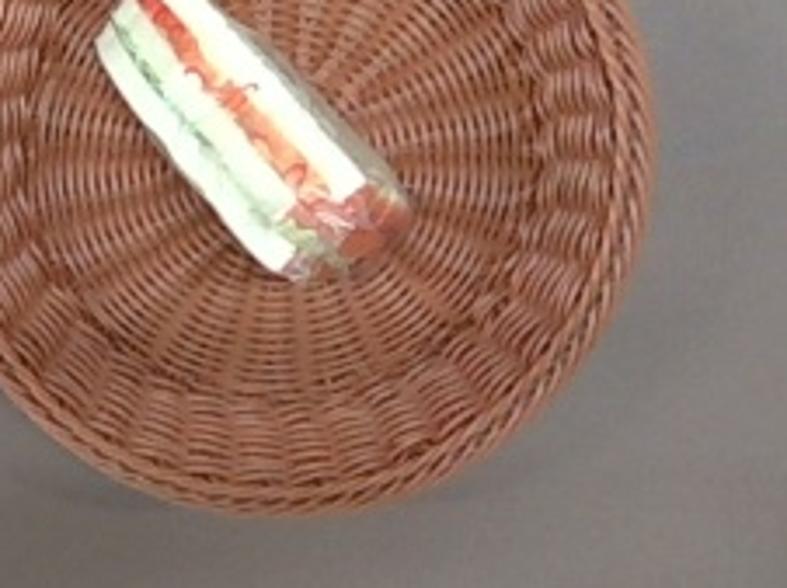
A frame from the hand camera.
- Moving sideways, through which edge could the sandwich leave the frame after the shorter trip: left or right?
= left
- If told to leave out the wider object, which of the basket at (12, 213) or the sandwich would you keep?
= the sandwich
- Suppose a drawer is sized exactly for the sandwich. Could the basket at (12, 213) go in it?
= no
- Imagine arms parked at each side of the frame. Which arm, right or left, would need to stretch less to reach the sandwich?
= left
